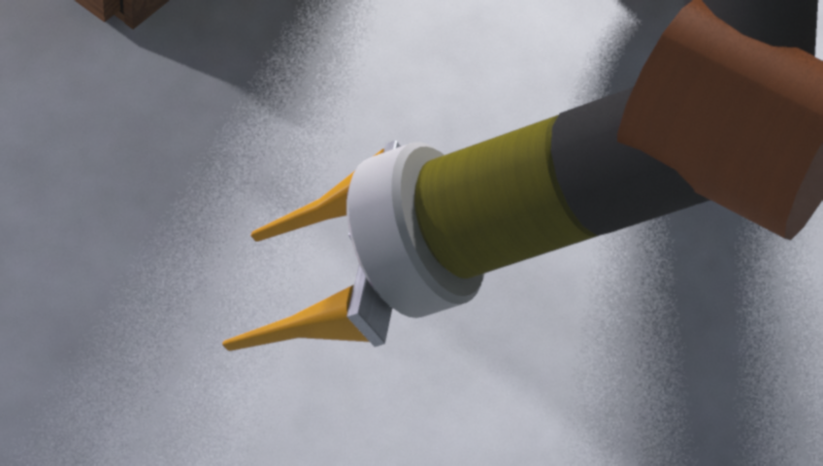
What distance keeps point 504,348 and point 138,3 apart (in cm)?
27.7

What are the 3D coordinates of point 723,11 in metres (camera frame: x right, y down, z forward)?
(0.117, -0.083, 1.012)

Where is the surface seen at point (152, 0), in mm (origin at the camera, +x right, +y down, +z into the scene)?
(-137, -123, 1432)

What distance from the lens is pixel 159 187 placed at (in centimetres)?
137.3

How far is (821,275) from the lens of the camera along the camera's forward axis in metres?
1.361

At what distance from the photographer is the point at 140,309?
52.32 inches

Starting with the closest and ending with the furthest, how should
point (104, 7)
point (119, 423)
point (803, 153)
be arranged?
point (803, 153), point (119, 423), point (104, 7)

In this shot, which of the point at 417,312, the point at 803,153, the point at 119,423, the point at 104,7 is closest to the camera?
the point at 803,153

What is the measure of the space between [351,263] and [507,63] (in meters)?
0.155

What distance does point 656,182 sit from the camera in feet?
3.339

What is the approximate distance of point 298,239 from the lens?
135.8 centimetres

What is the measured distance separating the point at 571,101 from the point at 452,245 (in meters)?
0.371

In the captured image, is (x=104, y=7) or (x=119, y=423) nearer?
(x=119, y=423)

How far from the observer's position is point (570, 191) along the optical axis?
40.64 inches

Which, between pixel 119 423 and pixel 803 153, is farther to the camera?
pixel 119 423

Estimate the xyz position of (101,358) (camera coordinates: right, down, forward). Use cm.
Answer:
(-15.1, 6.1, 131.1)

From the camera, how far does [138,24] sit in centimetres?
143.4

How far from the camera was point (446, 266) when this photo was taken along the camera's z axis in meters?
1.070

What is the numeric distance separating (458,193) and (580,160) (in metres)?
0.055

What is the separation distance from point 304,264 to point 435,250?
29.1 cm

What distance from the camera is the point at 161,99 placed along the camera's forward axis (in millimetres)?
1406

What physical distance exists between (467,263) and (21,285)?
0.343 metres
